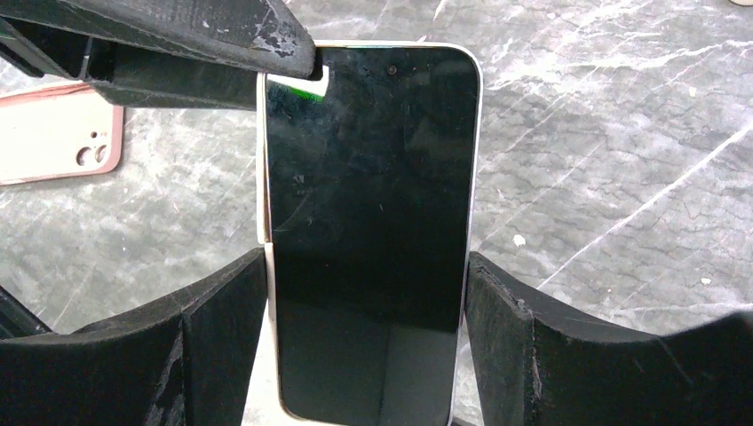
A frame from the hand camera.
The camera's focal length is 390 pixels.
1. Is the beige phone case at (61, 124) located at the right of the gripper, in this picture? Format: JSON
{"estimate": false}
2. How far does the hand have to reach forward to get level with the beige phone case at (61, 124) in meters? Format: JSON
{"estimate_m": 0.173}
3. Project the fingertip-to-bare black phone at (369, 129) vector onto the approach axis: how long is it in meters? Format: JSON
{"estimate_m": 0.012}
